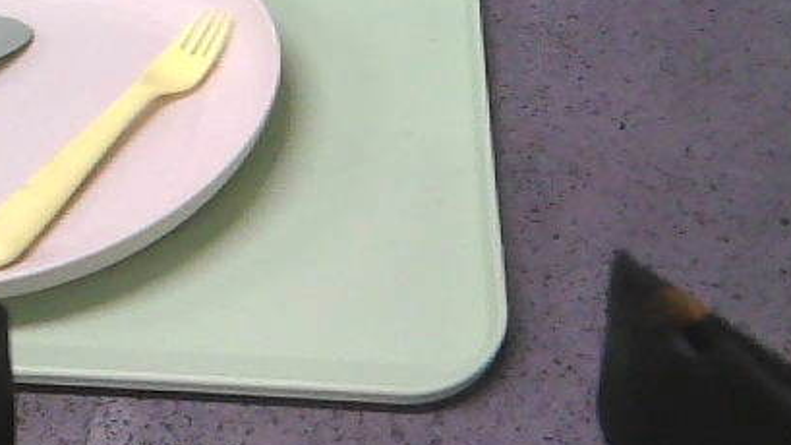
Left or right: where is the tray @ x=339, y=275 relative to the jaws? Answer: right
How much more forward travel do the fingers need to be level with the fork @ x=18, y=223? A rough figure will do. Say it as you would aloud. Answer: nine inches
From the jaws, how far left or right is the plate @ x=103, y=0? A rough figure will do. Say it as you would aloud. Answer: left by four inches
In the direction the gripper is pointing, how far off is the tray @ x=339, y=275? A rough figure will do. Say it as you would aloud. Answer: eight inches
In this wrist-cam shot, is the fork on the left or the right side of the fingers? Answer: left
Along the approach axis only, how far from the fingertips to the plate? A rough figure will do. Say it as you would aloud. Answer: fourteen inches
